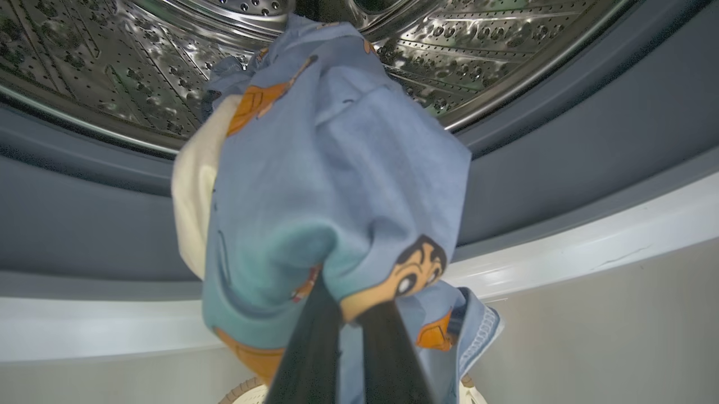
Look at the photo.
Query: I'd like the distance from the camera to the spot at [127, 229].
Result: Approx. 12.0 centimeters.
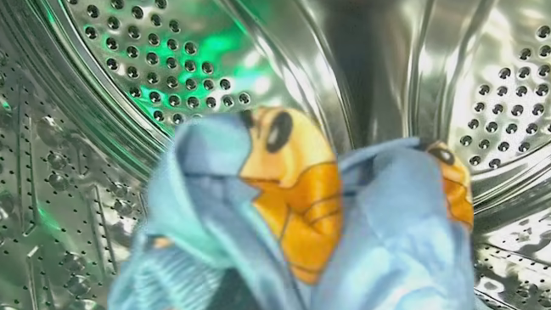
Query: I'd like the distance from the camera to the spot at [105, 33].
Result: Approx. 33.7 centimeters.
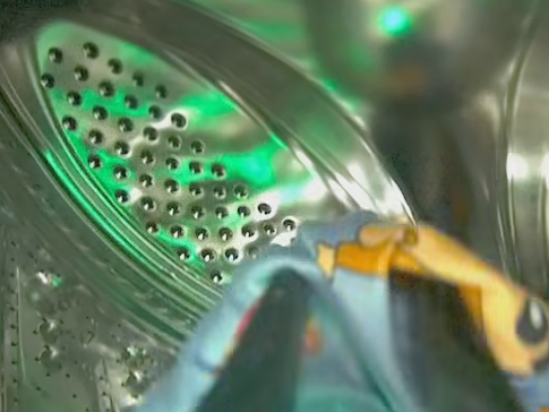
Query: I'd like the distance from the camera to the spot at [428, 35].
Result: Approx. 27.4 centimeters.
